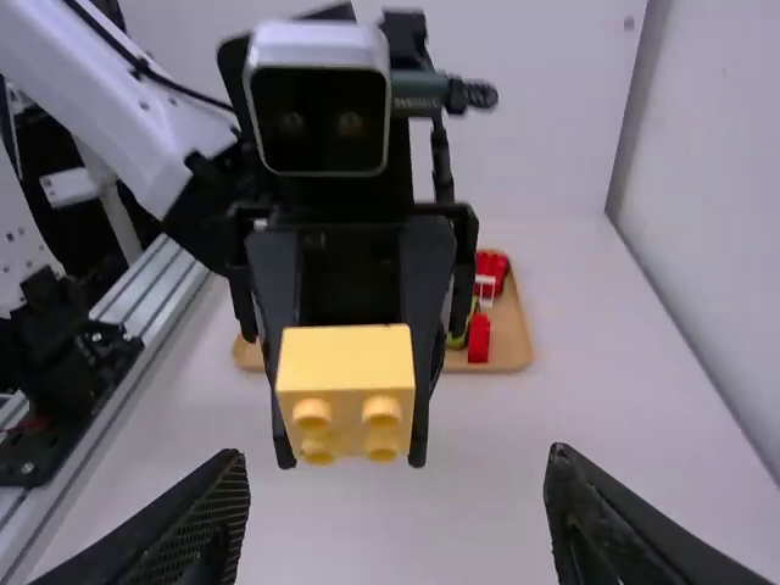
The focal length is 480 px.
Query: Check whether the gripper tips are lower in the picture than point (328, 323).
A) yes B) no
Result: A
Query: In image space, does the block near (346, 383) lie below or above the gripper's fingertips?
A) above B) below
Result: A
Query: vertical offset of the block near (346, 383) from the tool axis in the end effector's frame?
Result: Up 8 mm.
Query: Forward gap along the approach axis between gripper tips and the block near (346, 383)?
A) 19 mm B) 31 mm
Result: A
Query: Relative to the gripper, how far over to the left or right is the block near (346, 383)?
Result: Left 11 mm.
